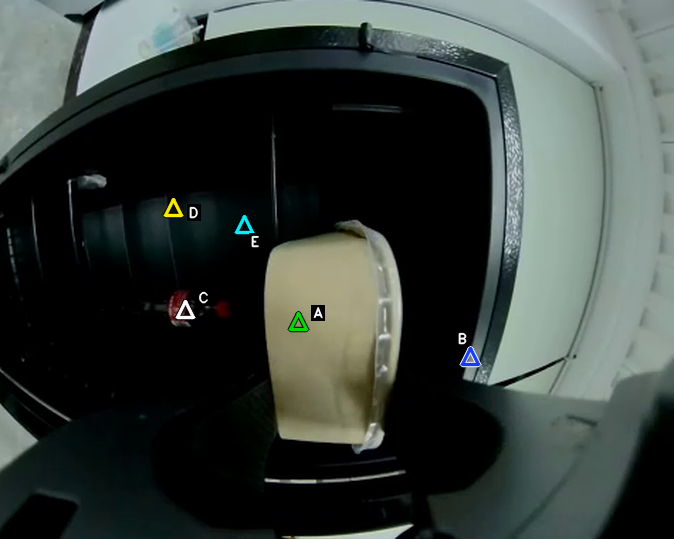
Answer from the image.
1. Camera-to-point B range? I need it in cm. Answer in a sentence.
I'd say 14.7 centimetres.
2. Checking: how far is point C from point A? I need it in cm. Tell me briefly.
Roughly 29.6 centimetres.
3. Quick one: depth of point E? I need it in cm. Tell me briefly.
About 38.2 centimetres from the camera.
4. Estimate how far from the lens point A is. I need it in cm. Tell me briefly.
7.7 centimetres.
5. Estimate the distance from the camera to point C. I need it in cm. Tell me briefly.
Looks like 27.7 centimetres.
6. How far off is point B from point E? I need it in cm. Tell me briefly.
About 39.6 centimetres apart.
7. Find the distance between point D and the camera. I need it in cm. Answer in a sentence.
Point D sits about 35.6 centimetres away.
